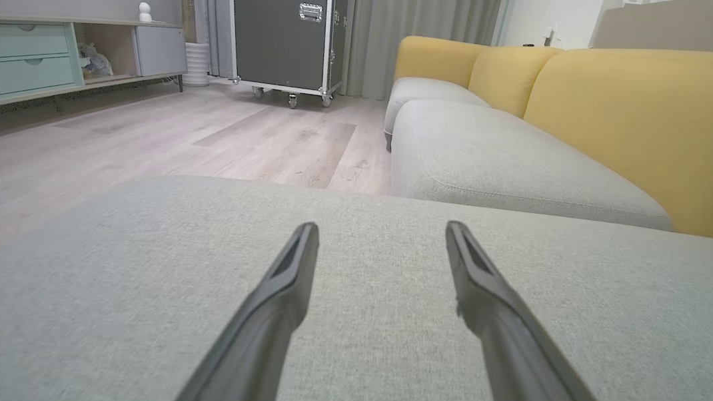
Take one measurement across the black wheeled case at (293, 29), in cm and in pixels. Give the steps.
Physical size ≈ 71.2 cm
Edge pixels: (234, 29), (333, 29)
Size in pixels = 333 - 234 = 99 px
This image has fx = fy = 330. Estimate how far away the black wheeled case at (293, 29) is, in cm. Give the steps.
Depth = focal length · physical size / size in pixels = 330 · 71.2 / 99 = 237.3 cm
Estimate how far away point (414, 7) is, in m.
3.15
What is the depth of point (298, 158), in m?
1.56
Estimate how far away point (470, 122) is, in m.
1.03
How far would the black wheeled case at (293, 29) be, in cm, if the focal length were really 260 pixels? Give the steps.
Depth = focal length · physical size / size in pixels = 260 · 71.2 / 99 = 187.0 cm
